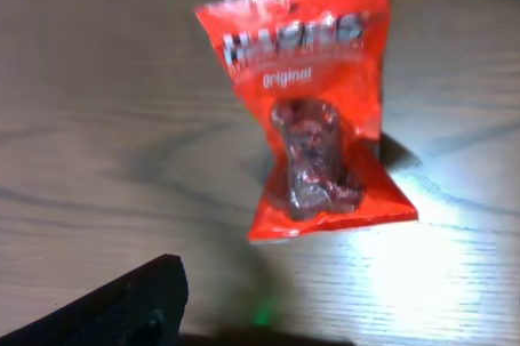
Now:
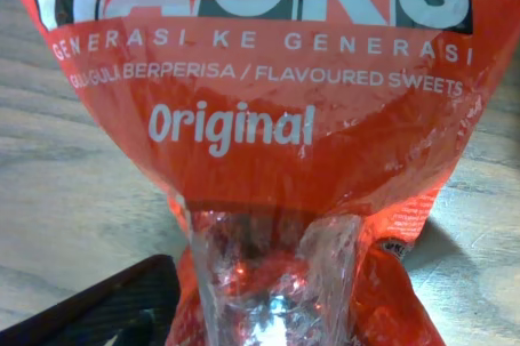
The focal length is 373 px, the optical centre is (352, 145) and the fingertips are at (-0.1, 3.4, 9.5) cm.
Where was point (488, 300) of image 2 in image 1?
[432, 181]
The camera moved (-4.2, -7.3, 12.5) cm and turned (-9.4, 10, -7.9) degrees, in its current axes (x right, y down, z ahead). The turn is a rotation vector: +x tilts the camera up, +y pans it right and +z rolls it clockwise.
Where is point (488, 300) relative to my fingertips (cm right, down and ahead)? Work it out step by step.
Same point in image 1: (432, 181)
Lens distortion: small
With the camera's turn undone = (432, 181) rotated by (9.4, -10, 7.9) degrees = (364, 126)
Parallax in y = 126 - 300 = -174 px
Pixels from centre = 126 - 145 = -19 px
Depth = (focal length · move down - pixels from centre · move ahead) / parallax = (373 · (-7.3) - (-19) · 12.5) / (-174) = (-2722.9 - (-237.5)) / (-174) = -2485.4 / (-174) = 14.3 cm
Right of the camera = (x - centre x) · depth / focal length = (488 - 352) · 14.3 / 373 = 5.2 cm
Down from the camera = (y - centre y) · depth / focal length = (300 - 145) · 14.3 / 373 = 5.9 cm
Offset = (right, down, depth) - fingertips = (5.2, 5.9, 14.3) - (-0.1, 3.4, 9.5) = (5.3, 2.5, 4.8) cm
Between the fingers? no
